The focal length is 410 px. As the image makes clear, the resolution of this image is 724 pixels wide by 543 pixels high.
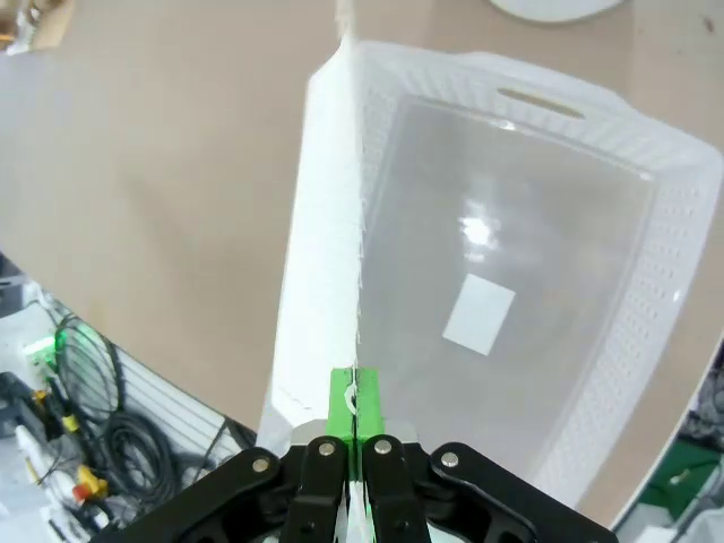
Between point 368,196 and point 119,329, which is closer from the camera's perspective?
point 368,196

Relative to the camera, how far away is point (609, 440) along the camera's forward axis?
190 millimetres

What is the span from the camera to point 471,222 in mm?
269

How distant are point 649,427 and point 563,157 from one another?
21.1 centimetres

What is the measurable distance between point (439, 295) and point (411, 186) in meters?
0.079

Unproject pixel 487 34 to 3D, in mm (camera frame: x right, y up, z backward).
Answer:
(88, 175, -244)

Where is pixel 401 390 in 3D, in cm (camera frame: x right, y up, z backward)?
(3.0, -8.4, -30.8)

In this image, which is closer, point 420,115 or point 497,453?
point 420,115

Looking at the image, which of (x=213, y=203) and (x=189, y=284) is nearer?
(x=213, y=203)

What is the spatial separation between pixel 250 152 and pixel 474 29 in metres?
0.201

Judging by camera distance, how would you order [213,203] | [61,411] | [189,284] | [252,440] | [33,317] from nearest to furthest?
[213,203] < [189,284] < [252,440] < [61,411] < [33,317]

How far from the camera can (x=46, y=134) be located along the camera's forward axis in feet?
1.428

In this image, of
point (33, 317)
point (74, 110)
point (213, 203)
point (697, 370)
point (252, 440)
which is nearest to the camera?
point (697, 370)

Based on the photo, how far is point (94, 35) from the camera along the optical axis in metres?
0.377

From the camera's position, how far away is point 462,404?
0.962ft

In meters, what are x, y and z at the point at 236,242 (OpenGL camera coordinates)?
(-0.107, 0.034, -0.340)

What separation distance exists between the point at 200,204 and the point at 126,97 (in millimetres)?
174

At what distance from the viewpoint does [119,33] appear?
36.0cm

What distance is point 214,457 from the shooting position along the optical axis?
596mm

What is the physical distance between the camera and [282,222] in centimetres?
32.2

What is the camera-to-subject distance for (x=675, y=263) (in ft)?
0.573

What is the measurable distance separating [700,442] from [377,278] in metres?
1.293

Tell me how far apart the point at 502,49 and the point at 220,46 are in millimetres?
245
